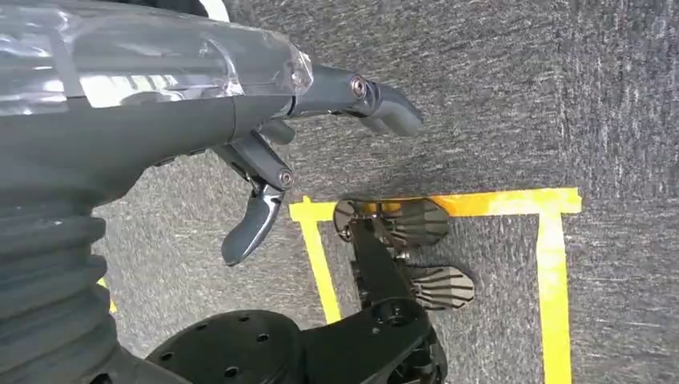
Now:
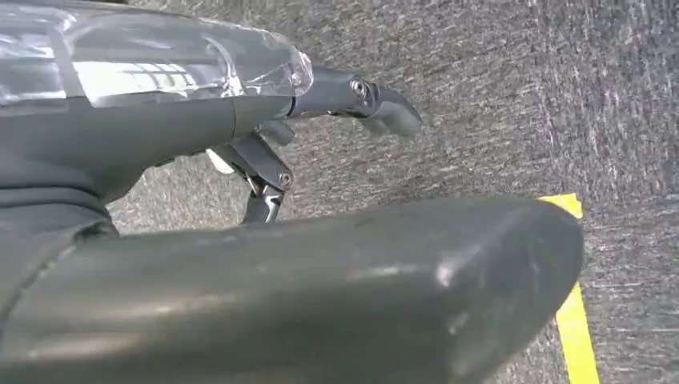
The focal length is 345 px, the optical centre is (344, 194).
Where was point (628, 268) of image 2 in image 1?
[616, 264]
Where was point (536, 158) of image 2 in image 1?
[544, 148]
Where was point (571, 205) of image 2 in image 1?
[571, 199]
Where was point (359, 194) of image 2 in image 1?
[362, 167]
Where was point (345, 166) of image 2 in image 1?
[349, 138]
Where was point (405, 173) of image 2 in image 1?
[409, 150]
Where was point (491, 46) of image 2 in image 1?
[514, 26]
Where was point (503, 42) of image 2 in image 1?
[527, 23]
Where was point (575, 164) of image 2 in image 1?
[582, 159]
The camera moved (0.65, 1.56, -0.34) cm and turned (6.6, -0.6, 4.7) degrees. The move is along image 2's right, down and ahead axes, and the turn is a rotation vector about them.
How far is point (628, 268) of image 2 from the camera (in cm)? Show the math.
In image 1: (616, 264)
Lens distortion: small
With the camera's turn undone = (616, 264) rotated by (-6.6, 0.6, -4.7) degrees = (636, 283)
Parallax in y = 283 - 268 = 15 px
Pixels from centre = 283 - 194 = 89 px
Depth = (focal length * move down - pixels from centre * move ahead) / parallax = (345 * 1.56 - 89 * (-0.34)) / 15 = (538.2 - (-30.26)) / 15 = 568.46 / 15 = 37.9 cm
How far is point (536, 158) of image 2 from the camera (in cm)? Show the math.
In image 1: (544, 148)
Lens distortion: small
With the camera's turn undone = (544, 148) rotated by (-6.6, 0.6, -4.7) degrees = (544, 172)
Parallax in y = 172 - 158 = 14 px
Pixels from centre = 172 - 194 = -22 px
Depth = (focal length * move down - pixels from centre * move ahead) / parallax = (345 * 1.56 - (-22) * (-0.34)) / 14 = (538.2 - 7.48) / 14 = 530.72 / 14 = 37.9 cm
